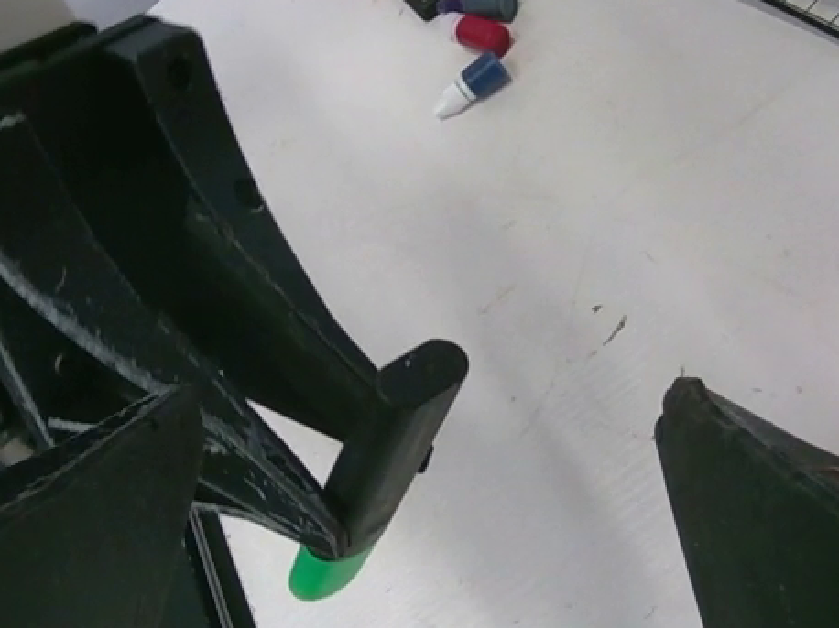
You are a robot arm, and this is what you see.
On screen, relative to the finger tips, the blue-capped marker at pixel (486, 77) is higher.
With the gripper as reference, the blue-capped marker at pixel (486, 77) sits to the right.
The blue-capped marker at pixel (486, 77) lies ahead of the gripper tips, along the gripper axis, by 333mm.
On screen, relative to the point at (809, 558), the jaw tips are higher.
